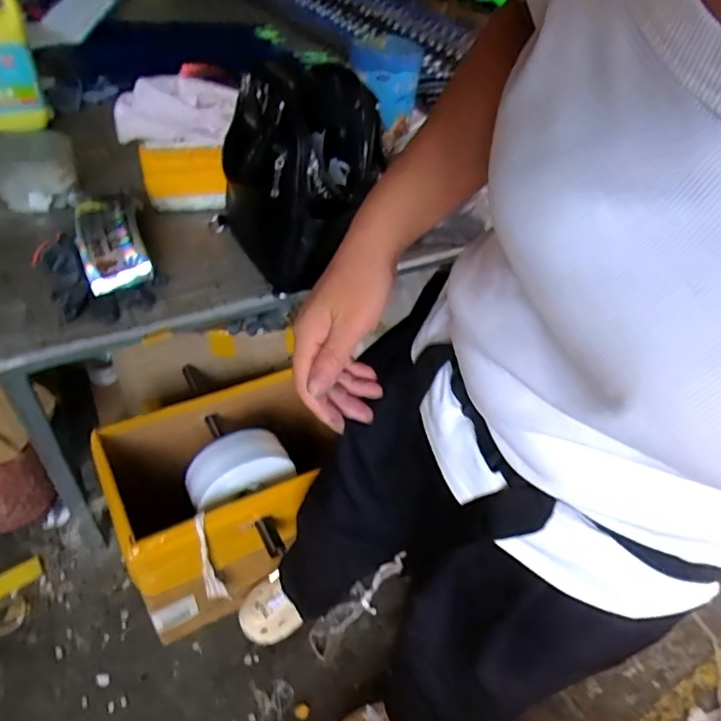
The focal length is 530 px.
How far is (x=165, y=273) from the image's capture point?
67.0 centimetres

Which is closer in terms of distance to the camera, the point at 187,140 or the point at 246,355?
the point at 187,140

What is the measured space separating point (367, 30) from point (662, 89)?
156.0 centimetres

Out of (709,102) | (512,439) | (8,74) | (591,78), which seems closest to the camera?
(709,102)

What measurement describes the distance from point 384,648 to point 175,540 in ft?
1.648

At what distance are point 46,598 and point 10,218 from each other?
31.08 inches

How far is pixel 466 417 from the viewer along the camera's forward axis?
0.393 m

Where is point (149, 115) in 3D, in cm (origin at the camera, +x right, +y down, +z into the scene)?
(-28.9, -33.4, 72.8)

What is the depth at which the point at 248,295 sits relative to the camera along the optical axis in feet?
2.169

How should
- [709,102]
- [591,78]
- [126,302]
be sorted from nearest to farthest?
1. [709,102]
2. [591,78]
3. [126,302]

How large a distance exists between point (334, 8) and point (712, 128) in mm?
1646

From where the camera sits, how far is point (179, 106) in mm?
726

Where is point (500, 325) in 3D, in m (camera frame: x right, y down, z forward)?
(0.084, -0.021, 0.322)

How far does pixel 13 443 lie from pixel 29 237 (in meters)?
0.479

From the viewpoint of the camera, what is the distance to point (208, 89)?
0.755m

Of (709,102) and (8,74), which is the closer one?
(709,102)

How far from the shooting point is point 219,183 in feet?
2.546

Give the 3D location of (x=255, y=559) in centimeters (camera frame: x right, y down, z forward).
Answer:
(-19.6, 37.2, 99.0)

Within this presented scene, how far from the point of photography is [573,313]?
9.28 inches

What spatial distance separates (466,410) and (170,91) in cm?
62.3

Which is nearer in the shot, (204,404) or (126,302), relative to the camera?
(126,302)

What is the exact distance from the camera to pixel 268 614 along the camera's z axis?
1018mm

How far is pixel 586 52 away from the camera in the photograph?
0.201 meters
